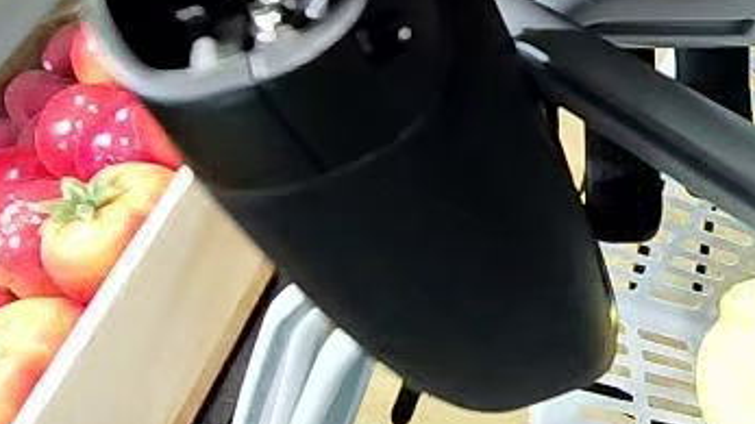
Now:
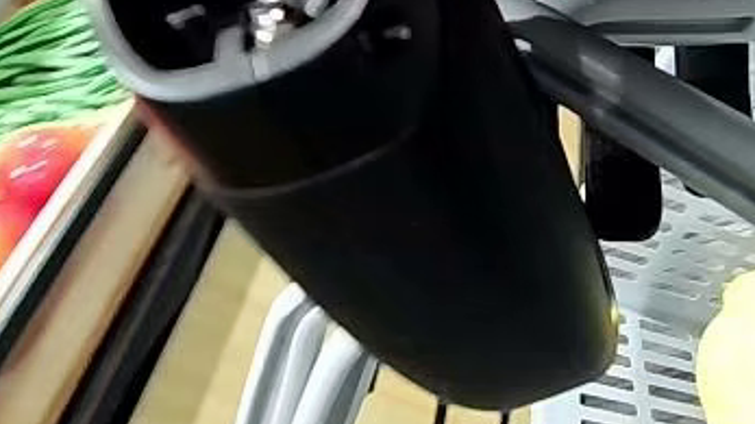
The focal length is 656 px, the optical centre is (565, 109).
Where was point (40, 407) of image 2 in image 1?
hidden
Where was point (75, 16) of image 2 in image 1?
out of view
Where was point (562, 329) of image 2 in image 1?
on the gripper
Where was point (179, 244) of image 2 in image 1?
hidden
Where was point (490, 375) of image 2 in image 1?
on the gripper
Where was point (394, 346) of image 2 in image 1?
on the gripper
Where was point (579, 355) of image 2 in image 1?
on the gripper
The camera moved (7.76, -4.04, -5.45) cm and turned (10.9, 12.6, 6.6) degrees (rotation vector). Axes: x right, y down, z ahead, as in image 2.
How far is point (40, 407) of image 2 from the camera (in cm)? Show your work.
Same point in image 1: hidden, so can't triangulate
Estimated depth ≈ 35.9 cm
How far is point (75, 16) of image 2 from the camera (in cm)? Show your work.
Same point in image 1: out of view, so can't triangulate
Estimated depth ≈ 65.1 cm
